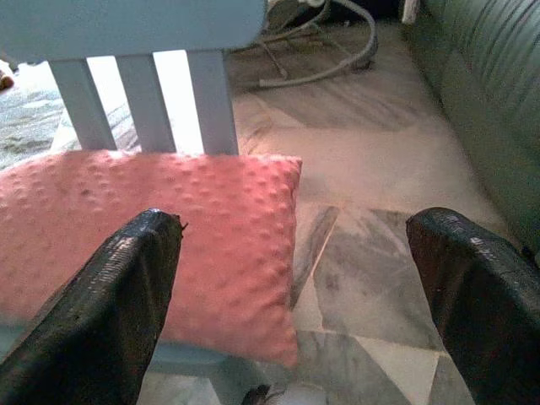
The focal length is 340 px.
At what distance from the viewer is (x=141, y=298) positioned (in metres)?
0.072

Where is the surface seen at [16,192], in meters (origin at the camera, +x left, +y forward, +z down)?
(0.287, 0.380, -0.009)

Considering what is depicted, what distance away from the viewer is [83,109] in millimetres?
460

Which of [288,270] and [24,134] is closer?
[288,270]

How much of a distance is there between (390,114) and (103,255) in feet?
3.527

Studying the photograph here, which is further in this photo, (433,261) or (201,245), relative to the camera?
(201,245)

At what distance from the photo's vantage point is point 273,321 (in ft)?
0.928

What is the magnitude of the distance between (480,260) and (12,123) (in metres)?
1.573

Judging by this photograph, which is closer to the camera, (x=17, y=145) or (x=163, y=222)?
(x=163, y=222)

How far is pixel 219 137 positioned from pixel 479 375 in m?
0.416

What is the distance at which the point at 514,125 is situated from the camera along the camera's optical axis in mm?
554

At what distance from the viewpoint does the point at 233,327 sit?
0.279 meters

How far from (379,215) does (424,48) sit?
1.820ft

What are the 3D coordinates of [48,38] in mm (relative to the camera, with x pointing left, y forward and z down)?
(268, 407, -195)

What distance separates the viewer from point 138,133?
0.467 m

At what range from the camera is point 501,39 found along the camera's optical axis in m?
0.579

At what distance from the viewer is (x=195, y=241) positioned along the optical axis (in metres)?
0.317

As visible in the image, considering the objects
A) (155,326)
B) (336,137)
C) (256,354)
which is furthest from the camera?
(336,137)

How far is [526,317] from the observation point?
59 mm

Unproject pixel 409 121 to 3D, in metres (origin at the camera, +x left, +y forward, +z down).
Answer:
(-0.403, 0.996, -0.232)

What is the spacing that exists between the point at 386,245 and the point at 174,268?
69.7 cm

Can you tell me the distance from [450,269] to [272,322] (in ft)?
0.735

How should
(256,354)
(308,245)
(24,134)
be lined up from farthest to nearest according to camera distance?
1. (24,134)
2. (308,245)
3. (256,354)
